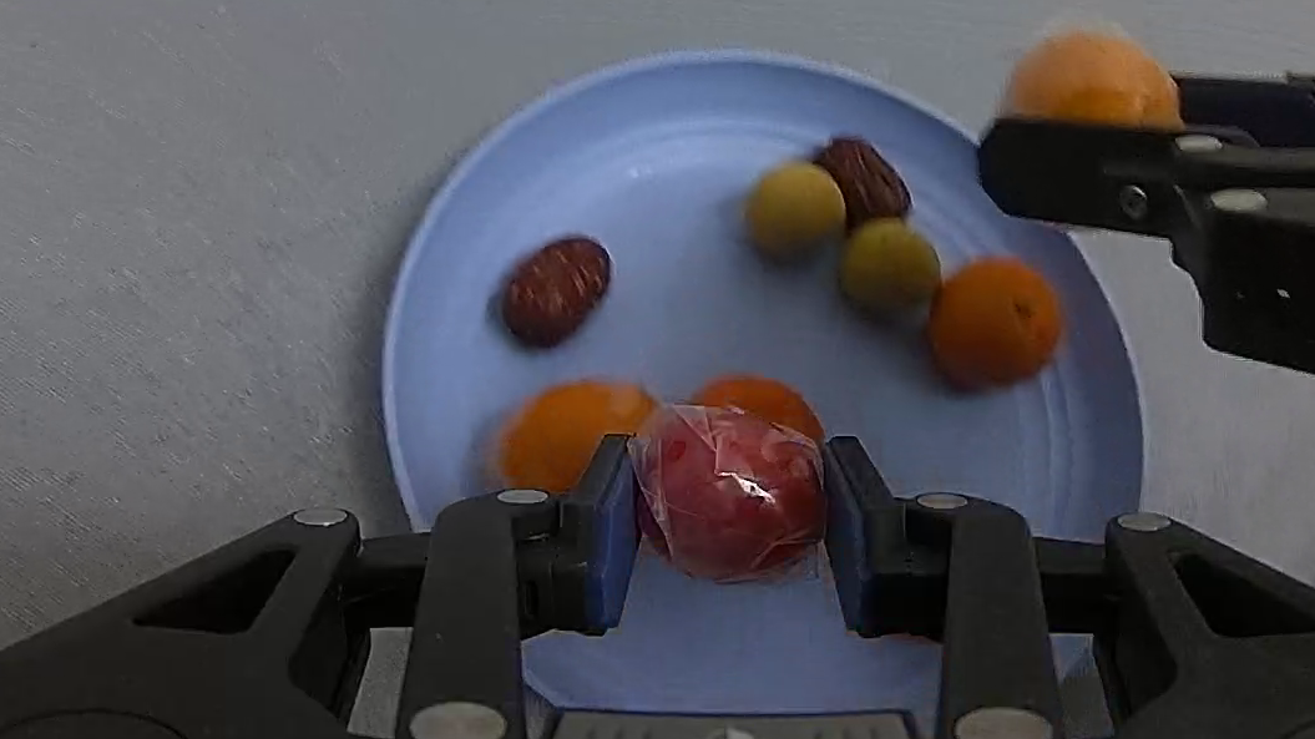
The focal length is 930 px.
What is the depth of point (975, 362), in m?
0.245
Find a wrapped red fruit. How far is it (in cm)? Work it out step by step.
Position in the image: (731, 492)
Endpoints: (722, 406), (741, 580)
Span in the image = √((741 − 722)² + (580 − 406)²) = 175 px
Physical span ≈ 2.8 cm
Depth = focal length × physical span / span in the image = 930 × 2.8 / 175 = 14.9 cm
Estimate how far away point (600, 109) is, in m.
0.257
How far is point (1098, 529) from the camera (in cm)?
23.2
